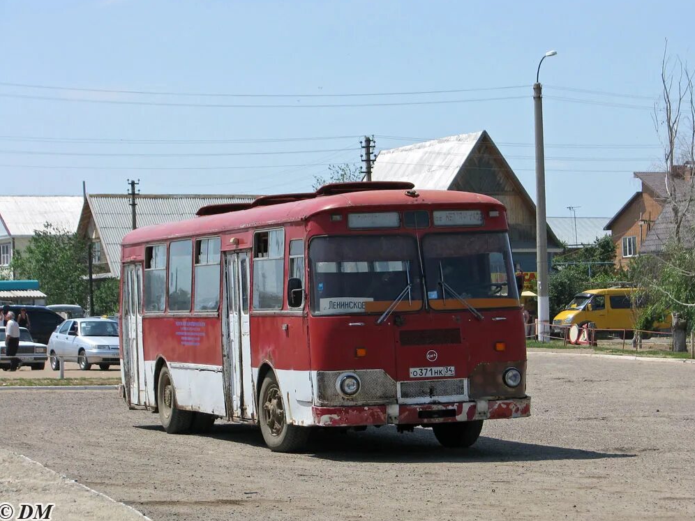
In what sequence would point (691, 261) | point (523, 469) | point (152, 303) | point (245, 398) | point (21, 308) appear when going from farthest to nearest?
1. point (21, 308)
2. point (691, 261)
3. point (152, 303)
4. point (245, 398)
5. point (523, 469)

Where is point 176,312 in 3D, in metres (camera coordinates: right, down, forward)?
(-2.38, 0.72, 17.04)

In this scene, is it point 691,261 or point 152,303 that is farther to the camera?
point 691,261

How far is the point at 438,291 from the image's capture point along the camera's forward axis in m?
13.3

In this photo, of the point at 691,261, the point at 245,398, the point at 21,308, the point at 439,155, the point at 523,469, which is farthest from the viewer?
the point at 439,155

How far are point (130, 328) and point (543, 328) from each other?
27.4m

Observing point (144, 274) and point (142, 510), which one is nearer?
point (142, 510)

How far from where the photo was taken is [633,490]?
10240mm

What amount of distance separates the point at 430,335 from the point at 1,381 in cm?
1772

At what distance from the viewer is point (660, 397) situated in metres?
21.8

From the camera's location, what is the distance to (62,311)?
69.3 metres

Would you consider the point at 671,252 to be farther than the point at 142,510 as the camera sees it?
Yes

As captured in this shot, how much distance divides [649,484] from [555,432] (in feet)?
18.1

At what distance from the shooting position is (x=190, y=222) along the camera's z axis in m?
17.0

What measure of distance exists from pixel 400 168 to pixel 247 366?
190 feet

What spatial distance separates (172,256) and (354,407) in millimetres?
5490

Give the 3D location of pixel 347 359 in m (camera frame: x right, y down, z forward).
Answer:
(0.00, 1.05, 12.88)

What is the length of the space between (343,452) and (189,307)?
361 centimetres

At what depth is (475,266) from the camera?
13.6 metres

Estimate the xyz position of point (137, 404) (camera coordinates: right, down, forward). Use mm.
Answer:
(-3247, 2237, 18887)

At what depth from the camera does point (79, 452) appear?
13.6 metres

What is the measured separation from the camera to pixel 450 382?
1316cm

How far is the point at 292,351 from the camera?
1340 cm
